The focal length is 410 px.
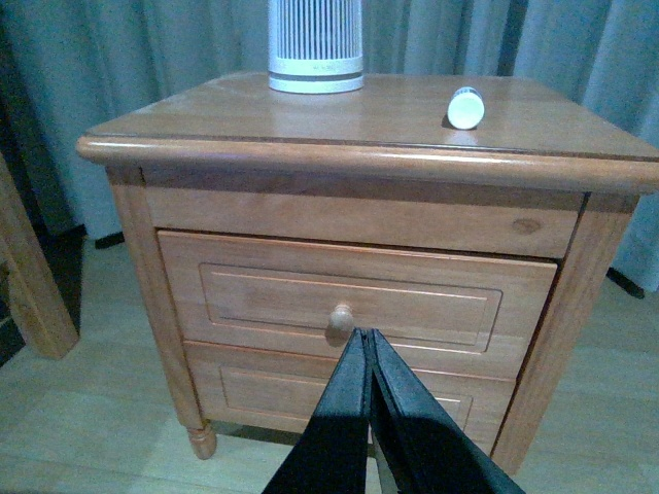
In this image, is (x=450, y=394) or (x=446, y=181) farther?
(x=450, y=394)

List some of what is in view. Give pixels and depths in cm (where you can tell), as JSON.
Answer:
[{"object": "medicine bottle", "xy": [465, 108], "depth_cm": 35.4}, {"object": "nightstand", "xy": [340, 128]}]

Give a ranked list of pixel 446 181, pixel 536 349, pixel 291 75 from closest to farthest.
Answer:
pixel 446 181, pixel 536 349, pixel 291 75

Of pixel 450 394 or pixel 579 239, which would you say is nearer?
pixel 579 239

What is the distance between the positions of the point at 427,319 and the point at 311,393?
0.180 meters

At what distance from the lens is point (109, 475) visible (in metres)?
0.603

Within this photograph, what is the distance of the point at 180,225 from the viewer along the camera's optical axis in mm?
394

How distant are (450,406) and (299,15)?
1.574 ft

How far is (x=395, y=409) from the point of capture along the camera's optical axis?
2.83 inches

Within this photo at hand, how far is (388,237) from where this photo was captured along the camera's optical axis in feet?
1.195

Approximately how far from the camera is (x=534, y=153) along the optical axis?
30.7 cm

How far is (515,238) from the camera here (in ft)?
1.139

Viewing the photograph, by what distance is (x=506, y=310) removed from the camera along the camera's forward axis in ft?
1.273

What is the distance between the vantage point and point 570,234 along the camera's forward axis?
0.338 metres

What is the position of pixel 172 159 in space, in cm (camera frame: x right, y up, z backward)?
(-13.3, 7.9, -34.5)

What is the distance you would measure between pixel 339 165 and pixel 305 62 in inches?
9.26

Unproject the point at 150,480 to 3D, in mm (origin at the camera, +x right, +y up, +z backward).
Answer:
(-263, -336, -597)

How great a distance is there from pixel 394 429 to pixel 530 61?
0.918 m
